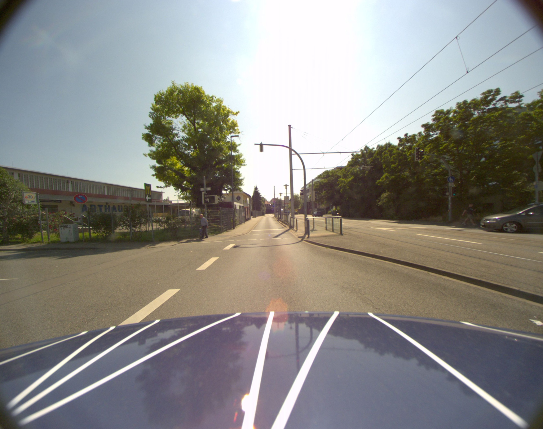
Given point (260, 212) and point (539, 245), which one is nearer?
point (539, 245)

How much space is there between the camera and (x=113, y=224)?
39.1 ft

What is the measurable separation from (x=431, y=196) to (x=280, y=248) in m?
19.9

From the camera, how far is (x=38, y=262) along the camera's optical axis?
25.4 ft

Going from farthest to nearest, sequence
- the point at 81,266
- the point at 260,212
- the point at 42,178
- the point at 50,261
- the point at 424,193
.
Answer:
the point at 260,212
the point at 42,178
the point at 424,193
the point at 50,261
the point at 81,266

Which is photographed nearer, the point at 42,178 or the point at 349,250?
the point at 349,250

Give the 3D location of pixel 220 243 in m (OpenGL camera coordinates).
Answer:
(-3.07, -1.59, -11.29)

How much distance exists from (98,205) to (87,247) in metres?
33.3

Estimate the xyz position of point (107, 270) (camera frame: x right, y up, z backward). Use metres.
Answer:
(-5.36, -1.77, -6.21)

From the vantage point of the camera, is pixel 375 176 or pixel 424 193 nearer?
pixel 424 193

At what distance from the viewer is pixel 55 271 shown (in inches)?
249

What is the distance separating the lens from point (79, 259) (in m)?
8.23

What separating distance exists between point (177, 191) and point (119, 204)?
28.1 m

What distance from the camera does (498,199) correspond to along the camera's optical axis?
1892 cm

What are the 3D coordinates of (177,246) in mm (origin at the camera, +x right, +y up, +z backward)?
(-5542, -1734, -11175)

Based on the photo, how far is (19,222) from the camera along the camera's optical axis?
39.0ft

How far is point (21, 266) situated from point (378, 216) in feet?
134

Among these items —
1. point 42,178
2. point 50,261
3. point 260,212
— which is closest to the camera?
point 50,261

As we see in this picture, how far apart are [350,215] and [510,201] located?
68.3ft

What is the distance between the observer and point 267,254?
7.70m

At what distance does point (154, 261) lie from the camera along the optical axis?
722 cm

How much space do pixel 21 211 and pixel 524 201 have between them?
37.2 m

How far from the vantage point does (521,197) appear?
15.6 meters
